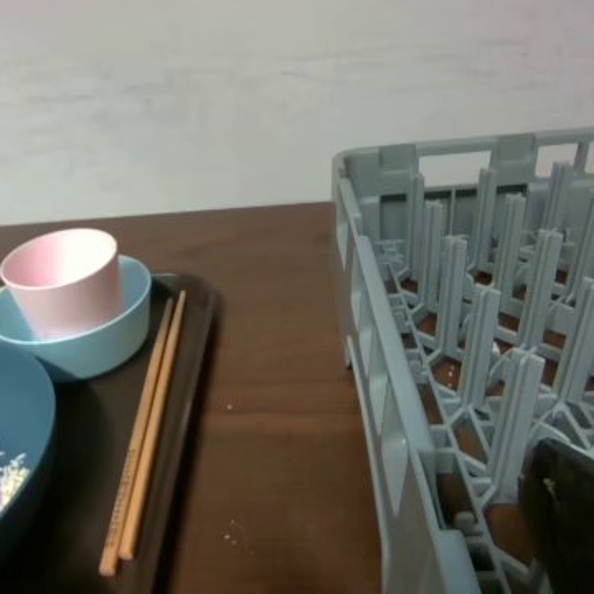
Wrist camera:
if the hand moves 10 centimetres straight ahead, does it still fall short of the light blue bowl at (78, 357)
yes
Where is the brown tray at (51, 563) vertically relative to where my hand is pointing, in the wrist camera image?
15.9 centimetres down
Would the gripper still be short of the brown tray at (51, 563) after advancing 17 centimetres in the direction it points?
no
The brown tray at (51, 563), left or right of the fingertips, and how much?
9.9 centimetres to the left
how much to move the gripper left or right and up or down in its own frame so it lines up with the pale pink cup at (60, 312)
12.3 centimetres to the left, then 8.0 centimetres down
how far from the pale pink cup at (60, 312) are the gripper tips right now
27.4 centimetres
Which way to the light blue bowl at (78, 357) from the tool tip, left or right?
left
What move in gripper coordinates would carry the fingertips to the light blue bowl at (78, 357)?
11.8 centimetres to the left, then 11.7 centimetres down, then 23.8 centimetres forward
